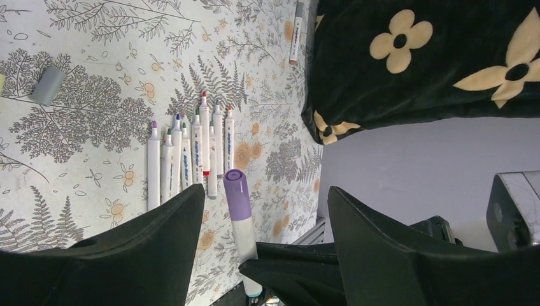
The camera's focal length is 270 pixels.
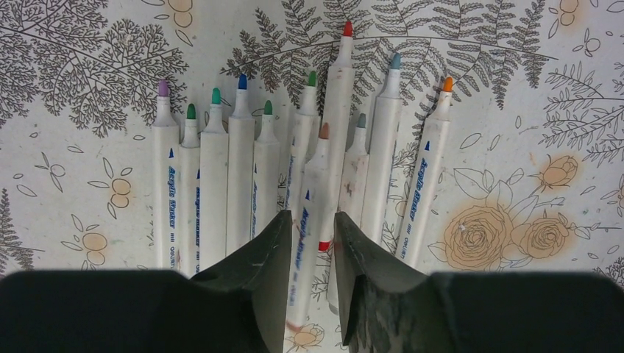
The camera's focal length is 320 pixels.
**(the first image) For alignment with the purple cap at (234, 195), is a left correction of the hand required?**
yes

